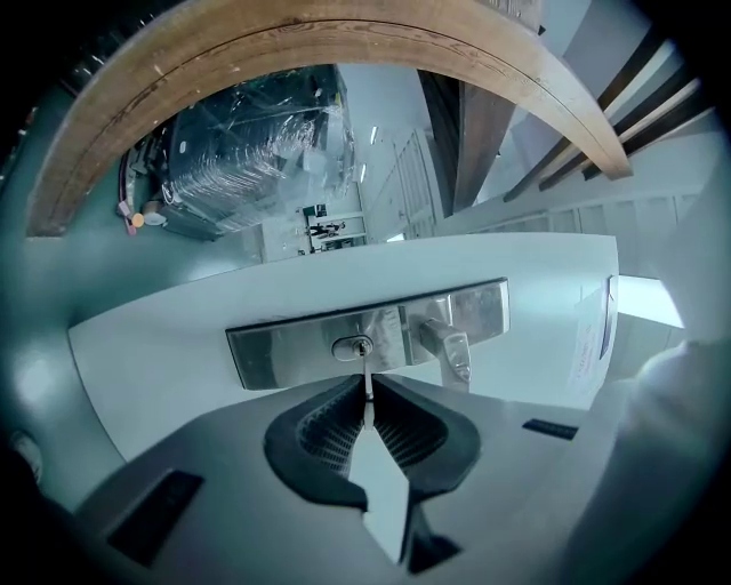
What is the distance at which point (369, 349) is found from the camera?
161 millimetres

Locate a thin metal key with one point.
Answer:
(368, 378)

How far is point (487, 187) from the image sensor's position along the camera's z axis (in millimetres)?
1662

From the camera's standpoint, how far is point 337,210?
4.639 meters

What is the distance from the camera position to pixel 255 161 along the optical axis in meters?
0.484

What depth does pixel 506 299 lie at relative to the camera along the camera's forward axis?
0.610 ft

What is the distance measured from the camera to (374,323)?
162 millimetres

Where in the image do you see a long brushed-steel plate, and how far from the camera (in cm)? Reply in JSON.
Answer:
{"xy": [280, 355], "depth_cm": 15.4}

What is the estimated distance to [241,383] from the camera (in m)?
0.158

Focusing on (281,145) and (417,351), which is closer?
(417,351)

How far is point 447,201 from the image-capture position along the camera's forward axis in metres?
1.935

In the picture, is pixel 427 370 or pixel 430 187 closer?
pixel 427 370

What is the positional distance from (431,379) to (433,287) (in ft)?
0.361

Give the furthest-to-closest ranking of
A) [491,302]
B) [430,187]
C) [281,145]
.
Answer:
[430,187]
[281,145]
[491,302]

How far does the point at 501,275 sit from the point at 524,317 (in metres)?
0.086

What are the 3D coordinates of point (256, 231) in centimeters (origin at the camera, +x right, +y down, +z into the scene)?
(-135.1, -75.2, 185.0)

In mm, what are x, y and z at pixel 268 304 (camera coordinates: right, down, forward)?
(-97, 12, 158)

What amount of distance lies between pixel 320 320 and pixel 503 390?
0.959 feet

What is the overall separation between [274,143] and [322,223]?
4453 mm

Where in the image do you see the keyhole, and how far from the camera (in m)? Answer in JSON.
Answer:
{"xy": [360, 349], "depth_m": 0.160}
